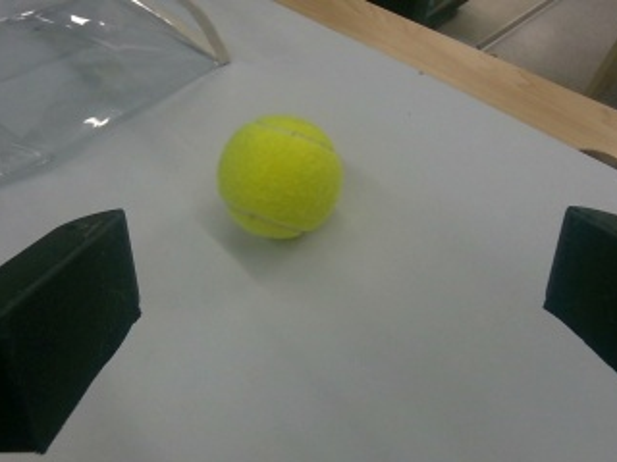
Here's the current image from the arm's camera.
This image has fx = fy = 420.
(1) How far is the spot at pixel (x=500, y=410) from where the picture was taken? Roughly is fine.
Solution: 19 cm
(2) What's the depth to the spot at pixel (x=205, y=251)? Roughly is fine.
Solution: 24 cm
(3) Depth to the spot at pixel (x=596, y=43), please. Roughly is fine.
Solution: 161 cm
